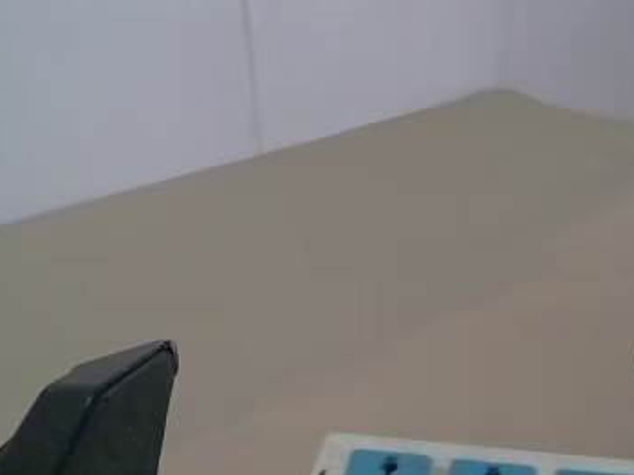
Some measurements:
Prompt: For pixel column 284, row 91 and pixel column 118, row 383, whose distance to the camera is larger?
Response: pixel column 284, row 91

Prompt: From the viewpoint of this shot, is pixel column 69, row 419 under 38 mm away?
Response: no

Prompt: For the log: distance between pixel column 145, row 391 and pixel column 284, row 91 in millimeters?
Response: approximately 713 mm

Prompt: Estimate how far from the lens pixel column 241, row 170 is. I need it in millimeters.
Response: approximately 756 mm

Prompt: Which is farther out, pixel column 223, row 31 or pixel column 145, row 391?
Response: pixel column 223, row 31

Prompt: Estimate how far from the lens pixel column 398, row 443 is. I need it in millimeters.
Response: approximately 284 mm

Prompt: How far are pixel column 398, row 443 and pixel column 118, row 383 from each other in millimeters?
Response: approximately 221 mm

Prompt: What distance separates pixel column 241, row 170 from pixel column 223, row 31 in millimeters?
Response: approximately 135 mm

